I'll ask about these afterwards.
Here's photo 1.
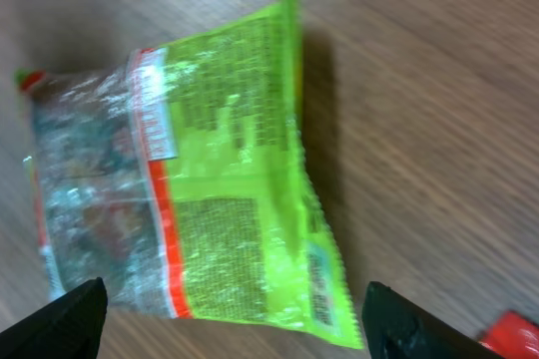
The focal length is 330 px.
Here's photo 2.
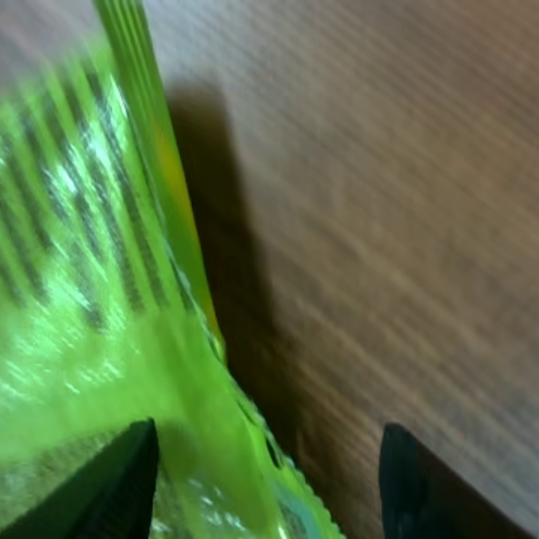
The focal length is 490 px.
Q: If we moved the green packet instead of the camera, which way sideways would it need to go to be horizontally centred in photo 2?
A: Right.
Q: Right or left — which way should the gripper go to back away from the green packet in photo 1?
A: Right.
